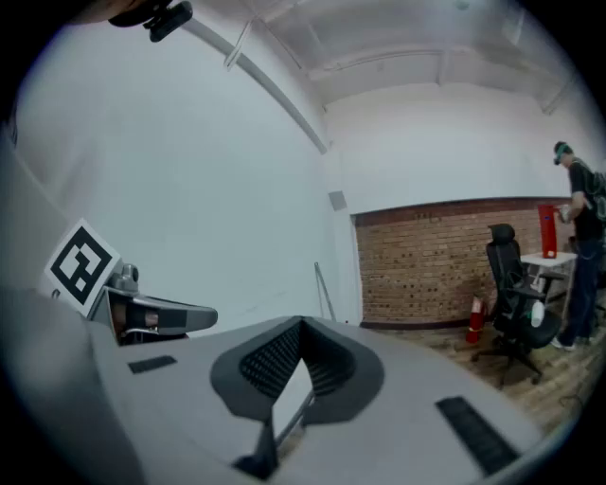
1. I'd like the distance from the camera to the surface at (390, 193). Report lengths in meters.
1.286m
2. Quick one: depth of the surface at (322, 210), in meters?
1.214m
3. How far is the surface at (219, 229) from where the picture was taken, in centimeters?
40.5cm
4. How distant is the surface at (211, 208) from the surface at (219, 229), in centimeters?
6.8cm
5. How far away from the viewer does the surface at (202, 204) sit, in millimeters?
358mm
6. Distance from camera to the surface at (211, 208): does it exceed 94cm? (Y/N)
N
